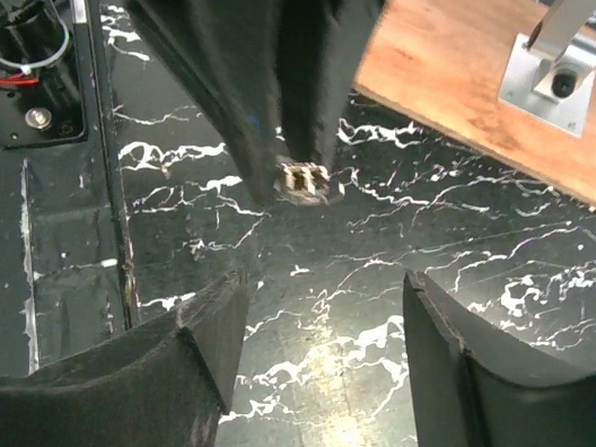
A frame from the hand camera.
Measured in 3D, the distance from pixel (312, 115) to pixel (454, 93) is 0.386 meters.
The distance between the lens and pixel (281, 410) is 0.384 meters.
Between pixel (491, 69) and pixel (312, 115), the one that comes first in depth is pixel (312, 115).
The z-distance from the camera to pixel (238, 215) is 0.434 meters.
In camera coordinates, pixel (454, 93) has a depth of 0.489 meters.
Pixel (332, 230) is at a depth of 0.438 meters.
